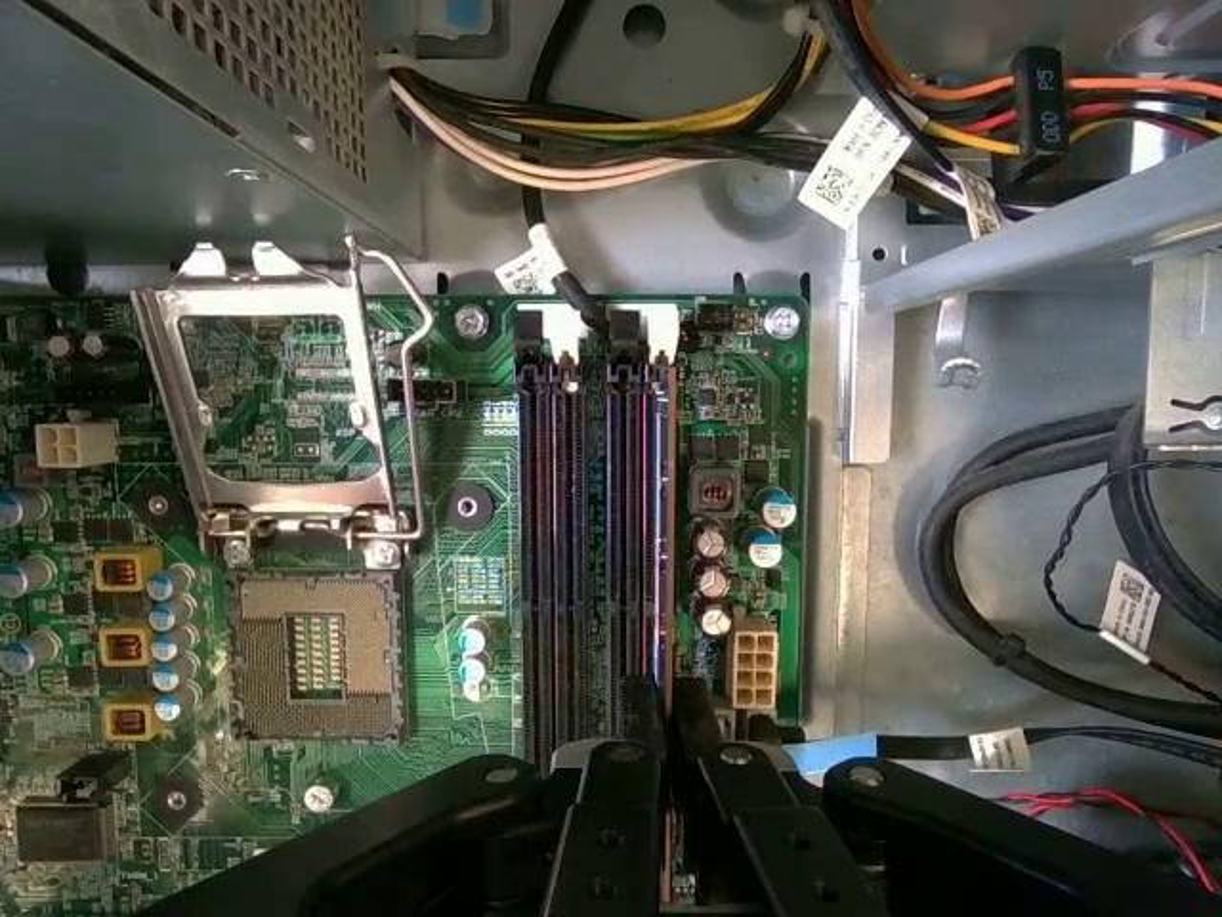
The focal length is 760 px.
For the empty CPU socket to get to the ram, it must be dragged across the image to the right.
The side of the image the green motherboard at pixel x=480, y=612 must move toward to reach the white power connector is the right.
